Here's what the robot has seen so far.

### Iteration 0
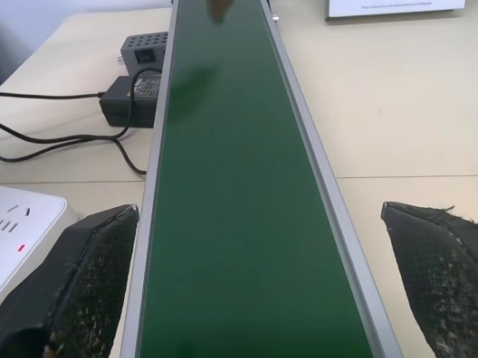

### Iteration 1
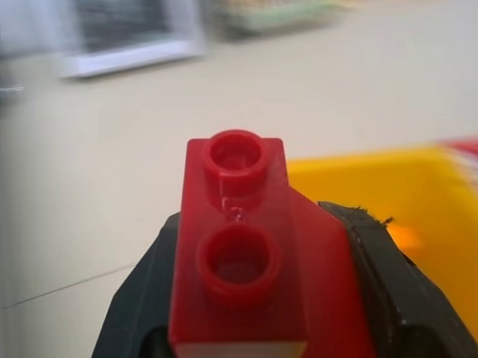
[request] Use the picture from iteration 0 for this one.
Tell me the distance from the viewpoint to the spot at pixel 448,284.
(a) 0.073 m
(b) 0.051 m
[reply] a
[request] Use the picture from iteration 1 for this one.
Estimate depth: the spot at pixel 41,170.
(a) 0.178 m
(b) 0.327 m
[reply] b
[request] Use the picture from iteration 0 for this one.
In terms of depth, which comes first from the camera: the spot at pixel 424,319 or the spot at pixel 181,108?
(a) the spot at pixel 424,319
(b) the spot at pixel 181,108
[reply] a
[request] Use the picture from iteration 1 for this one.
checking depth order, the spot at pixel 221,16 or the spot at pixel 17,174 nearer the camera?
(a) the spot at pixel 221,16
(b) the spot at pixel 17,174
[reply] b
